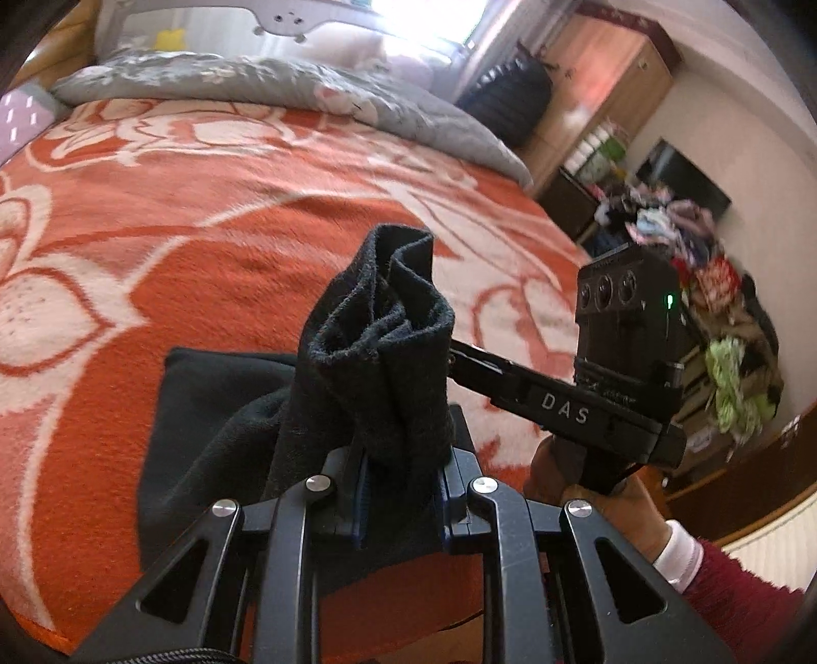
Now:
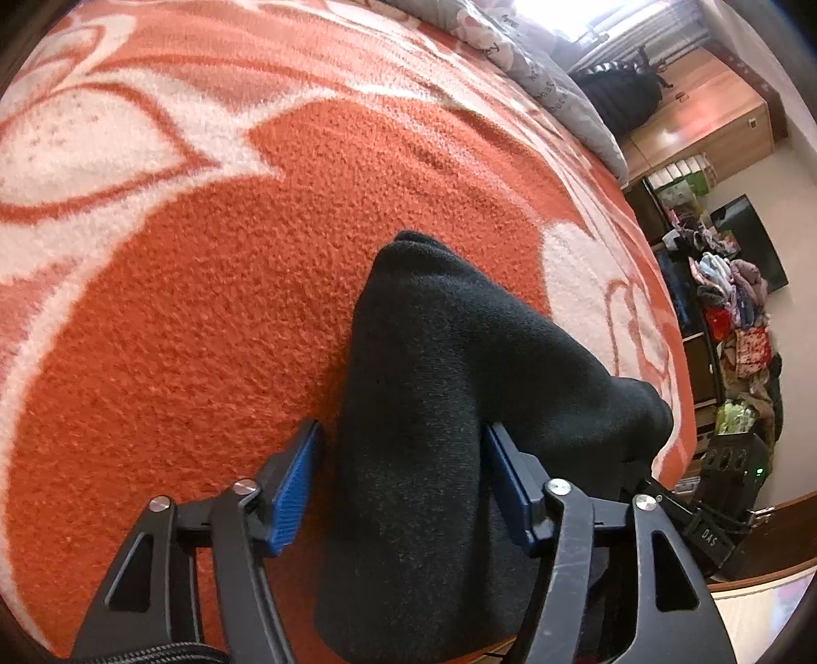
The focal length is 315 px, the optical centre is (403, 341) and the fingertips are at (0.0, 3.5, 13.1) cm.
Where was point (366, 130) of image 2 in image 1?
[204, 263]
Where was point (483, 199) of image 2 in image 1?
[303, 280]
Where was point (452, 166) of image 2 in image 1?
[275, 263]
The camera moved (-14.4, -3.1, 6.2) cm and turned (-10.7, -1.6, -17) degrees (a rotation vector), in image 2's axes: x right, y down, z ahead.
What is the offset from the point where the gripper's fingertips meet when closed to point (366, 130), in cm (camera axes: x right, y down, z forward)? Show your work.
In image 1: (204, 263)
Lens distortion: too large to triangulate
Depth ~ 21.4 cm
Right of the camera ~ -3.0 cm
Down from the camera ~ -17.2 cm
Offset = (right, down, depth) - fingertips = (-3.0, -17.2, 21.4) - (0.0, 3.5, 13.1) = (-3.0, -20.7, 8.3) cm
Between the fingers? no
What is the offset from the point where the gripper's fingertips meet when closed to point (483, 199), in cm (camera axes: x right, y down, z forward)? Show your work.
In image 1: (303, 280)
Lens distortion: too large to triangulate
Depth ~ 25.9 cm
Right of the camera ~ 7.3 cm
Down from the camera ~ -12.9 cm
Offset = (right, down, depth) - fingertips = (7.3, -12.9, 25.9) - (0.0, 3.5, 13.1) = (7.3, -16.4, 12.8) cm
Between the fingers? no
